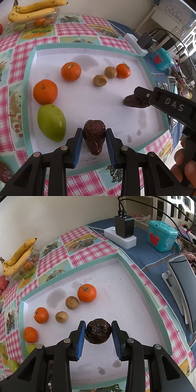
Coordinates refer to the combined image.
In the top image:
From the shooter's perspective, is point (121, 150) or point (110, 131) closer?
point (121, 150)

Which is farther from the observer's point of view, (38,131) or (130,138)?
(130,138)

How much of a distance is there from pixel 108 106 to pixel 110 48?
148mm

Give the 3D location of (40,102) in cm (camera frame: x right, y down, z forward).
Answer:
(-8.2, 0.5, 11.5)

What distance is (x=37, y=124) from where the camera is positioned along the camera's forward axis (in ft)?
0.387

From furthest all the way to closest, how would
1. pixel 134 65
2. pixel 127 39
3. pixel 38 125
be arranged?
pixel 127 39, pixel 134 65, pixel 38 125

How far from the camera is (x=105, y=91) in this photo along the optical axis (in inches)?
7.28

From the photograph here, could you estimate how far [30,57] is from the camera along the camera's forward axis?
0.127 meters

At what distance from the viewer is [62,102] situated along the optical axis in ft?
0.480

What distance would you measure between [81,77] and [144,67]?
0.653 ft

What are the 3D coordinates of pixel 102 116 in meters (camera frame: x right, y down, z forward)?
(0.008, 0.032, 0.163)

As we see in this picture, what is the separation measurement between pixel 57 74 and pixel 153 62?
39.6 cm

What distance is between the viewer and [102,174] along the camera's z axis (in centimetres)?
12.2

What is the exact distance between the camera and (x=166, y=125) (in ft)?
0.630

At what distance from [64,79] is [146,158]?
170 millimetres

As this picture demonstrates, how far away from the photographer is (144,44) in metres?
0.275

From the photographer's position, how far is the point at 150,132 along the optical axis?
19.3 centimetres
